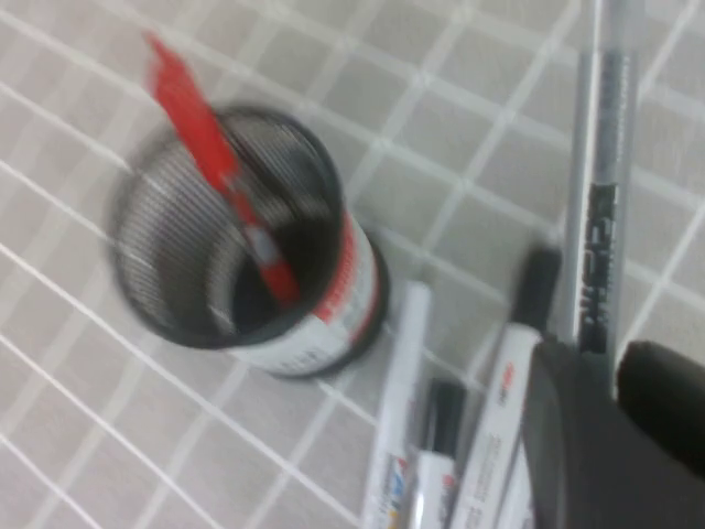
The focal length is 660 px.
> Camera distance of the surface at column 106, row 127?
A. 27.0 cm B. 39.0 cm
B. 39.0 cm
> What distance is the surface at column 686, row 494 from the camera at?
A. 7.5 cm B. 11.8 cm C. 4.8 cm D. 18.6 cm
A. 7.5 cm
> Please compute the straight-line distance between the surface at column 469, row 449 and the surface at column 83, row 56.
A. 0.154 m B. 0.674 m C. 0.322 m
C. 0.322 m
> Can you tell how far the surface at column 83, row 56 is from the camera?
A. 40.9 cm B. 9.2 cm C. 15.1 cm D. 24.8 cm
A. 40.9 cm
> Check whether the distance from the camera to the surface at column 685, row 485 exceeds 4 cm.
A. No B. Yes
B. Yes
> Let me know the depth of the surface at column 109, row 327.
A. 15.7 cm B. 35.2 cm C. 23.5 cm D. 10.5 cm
B. 35.2 cm
